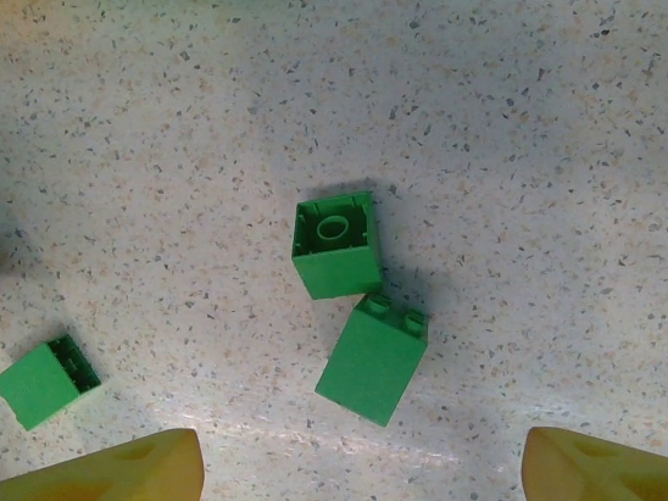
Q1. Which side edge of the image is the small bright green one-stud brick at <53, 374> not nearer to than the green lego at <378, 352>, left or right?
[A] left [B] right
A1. [B] right

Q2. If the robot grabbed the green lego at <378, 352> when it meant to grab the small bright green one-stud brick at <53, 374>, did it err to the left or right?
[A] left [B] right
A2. [B] right

